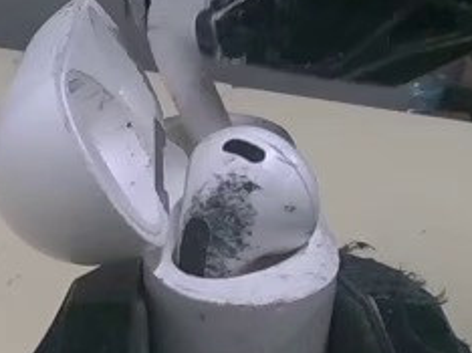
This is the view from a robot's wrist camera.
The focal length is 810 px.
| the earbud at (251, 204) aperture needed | 0.013 meters |
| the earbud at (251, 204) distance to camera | 0.078 meters |
